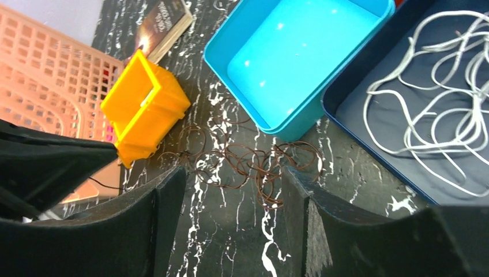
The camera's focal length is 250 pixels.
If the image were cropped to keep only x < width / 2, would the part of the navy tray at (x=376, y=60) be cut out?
Yes
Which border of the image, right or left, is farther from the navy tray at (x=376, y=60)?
Left
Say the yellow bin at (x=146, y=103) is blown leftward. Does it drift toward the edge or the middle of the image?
The edge
